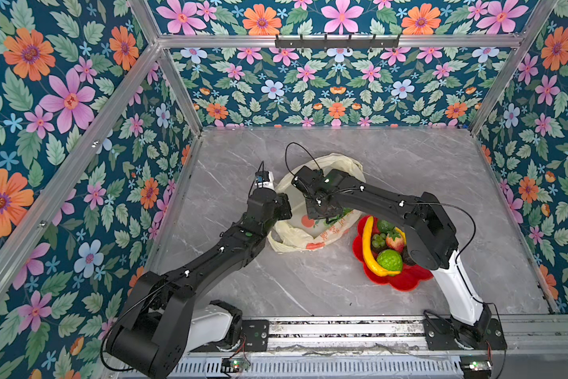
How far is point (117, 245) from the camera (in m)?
0.814
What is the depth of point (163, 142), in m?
1.033
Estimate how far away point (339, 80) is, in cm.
109.4
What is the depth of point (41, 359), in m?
0.586
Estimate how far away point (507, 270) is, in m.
0.871
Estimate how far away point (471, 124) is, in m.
1.250
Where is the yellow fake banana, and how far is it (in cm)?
(373, 263), 82.2 cm
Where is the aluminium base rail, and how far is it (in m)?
(368, 332), 0.768 m
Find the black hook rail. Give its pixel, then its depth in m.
(326, 43), 0.932 m
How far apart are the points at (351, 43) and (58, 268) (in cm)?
94.9
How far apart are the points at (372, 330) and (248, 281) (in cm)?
37.1
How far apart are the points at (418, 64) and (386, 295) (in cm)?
77.1
